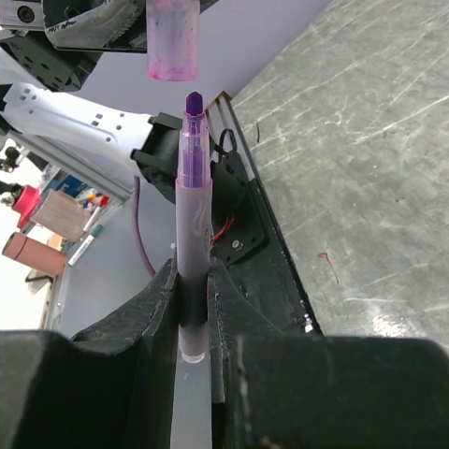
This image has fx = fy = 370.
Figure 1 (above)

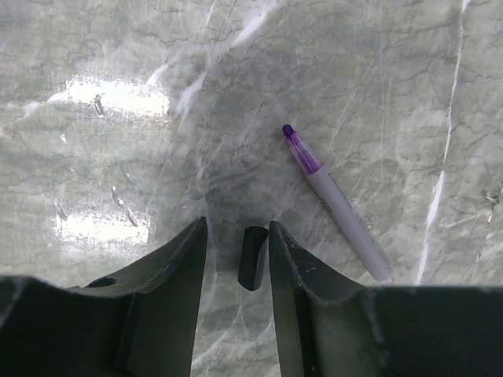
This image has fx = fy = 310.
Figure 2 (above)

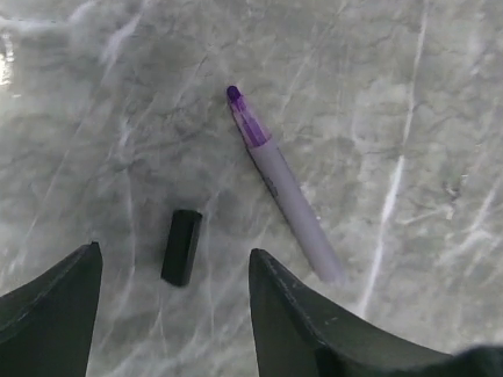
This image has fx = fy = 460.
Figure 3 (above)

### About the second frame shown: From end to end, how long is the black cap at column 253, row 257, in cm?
3.3 centimetres.

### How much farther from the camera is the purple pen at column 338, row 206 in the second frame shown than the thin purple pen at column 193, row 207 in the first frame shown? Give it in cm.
4.1 centimetres.

